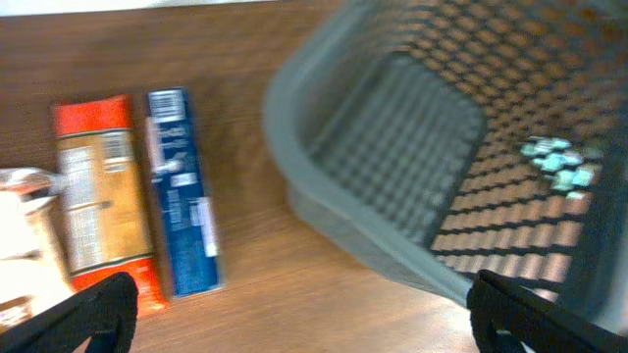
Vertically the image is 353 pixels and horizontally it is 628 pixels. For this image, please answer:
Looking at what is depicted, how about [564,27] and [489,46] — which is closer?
[564,27]

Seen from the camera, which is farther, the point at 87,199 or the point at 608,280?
the point at 87,199

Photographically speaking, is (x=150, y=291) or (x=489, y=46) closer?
(x=150, y=291)

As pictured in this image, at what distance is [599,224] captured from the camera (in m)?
0.27

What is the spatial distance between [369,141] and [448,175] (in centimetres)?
14.4

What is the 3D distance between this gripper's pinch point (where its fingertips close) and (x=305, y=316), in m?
0.38

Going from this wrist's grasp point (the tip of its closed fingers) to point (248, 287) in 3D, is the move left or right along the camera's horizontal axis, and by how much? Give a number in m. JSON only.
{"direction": "left", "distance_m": 0.090}

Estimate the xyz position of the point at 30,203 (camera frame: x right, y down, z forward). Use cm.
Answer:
(-35.9, 3.3, 39.8)

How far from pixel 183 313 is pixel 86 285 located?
0.385 ft

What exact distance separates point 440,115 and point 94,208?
545mm

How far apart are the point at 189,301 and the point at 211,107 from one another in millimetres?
288

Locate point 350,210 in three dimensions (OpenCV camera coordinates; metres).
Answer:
(0.023, 0.022, 0.207)

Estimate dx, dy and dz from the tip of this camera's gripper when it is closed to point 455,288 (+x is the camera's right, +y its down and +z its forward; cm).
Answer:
(9.1, 3.8, 10.7)

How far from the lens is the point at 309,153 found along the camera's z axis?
0.48 metres

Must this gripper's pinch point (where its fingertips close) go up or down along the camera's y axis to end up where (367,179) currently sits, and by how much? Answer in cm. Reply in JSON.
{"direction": "up", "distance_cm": 2.9}

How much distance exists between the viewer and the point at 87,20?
50.8cm

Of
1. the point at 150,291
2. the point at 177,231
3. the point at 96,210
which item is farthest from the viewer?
the point at 96,210

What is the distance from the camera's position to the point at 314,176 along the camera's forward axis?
0.688ft

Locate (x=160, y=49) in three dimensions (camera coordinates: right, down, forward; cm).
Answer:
(-25.3, -20.9, 51.8)

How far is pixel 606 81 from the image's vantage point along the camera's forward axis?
1.308 feet

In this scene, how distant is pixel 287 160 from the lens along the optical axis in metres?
0.21

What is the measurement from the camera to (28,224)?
1.286 feet

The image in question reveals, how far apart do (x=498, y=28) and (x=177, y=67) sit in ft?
1.64

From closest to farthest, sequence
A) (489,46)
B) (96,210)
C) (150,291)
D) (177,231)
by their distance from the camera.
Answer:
(150,291)
(177,231)
(96,210)
(489,46)

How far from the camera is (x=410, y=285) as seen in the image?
1.586 ft

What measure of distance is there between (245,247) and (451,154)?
368 millimetres

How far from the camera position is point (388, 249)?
204 millimetres
